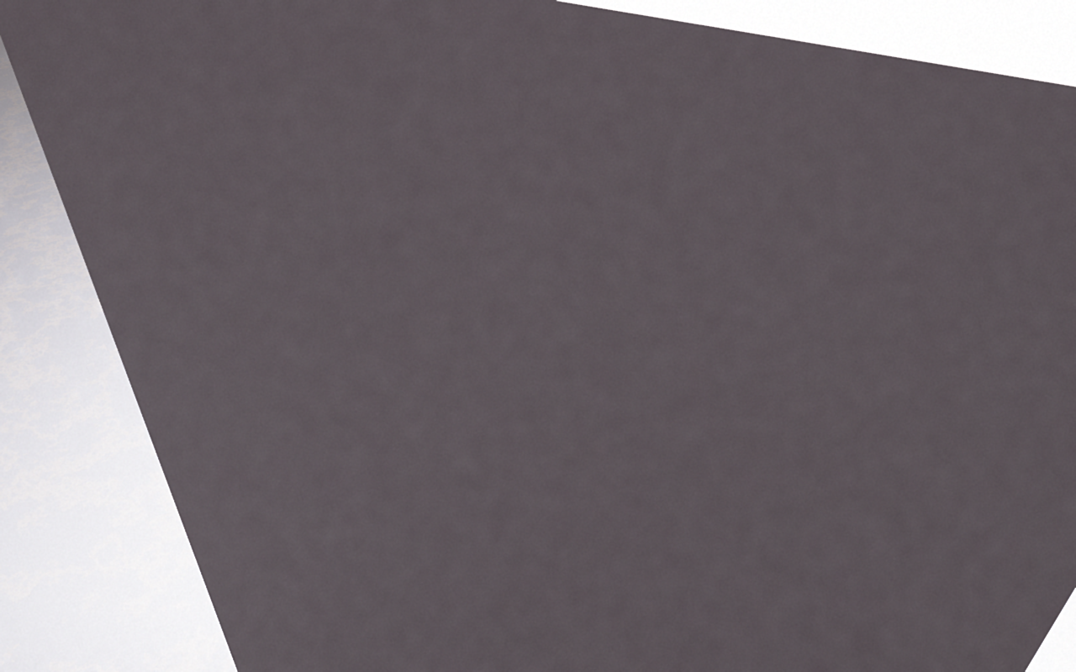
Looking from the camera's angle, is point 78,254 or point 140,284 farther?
point 78,254

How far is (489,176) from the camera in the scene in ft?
0.596

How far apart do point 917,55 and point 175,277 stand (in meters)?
0.190

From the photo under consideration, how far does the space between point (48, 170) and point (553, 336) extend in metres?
1.504

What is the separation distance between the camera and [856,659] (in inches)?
8.54

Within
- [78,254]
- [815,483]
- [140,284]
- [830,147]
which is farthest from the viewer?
[78,254]

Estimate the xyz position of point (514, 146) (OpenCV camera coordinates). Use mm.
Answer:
(-4, -36, 175)

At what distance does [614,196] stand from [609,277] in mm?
18

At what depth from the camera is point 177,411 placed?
28.8 centimetres

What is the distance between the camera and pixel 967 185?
142 mm

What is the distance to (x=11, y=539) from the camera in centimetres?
90.1

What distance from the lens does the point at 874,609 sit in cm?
20.5

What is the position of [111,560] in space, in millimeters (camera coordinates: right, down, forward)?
(-403, 213, 882)

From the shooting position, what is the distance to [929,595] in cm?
19.5

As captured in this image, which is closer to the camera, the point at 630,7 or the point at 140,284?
the point at 630,7

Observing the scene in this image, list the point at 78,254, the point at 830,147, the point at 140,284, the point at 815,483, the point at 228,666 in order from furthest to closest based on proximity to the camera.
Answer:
the point at 78,254, the point at 228,666, the point at 140,284, the point at 815,483, the point at 830,147

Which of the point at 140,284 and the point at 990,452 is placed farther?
the point at 140,284

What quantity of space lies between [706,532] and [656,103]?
0.104 meters

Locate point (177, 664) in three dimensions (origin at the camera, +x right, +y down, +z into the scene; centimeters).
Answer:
(-30.8, 28.1, 79.8)

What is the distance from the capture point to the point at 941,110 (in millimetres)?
138

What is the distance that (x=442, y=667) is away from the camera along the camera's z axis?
0.310 meters

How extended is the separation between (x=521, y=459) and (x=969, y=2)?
13.6 cm

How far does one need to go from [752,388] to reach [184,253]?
148 millimetres
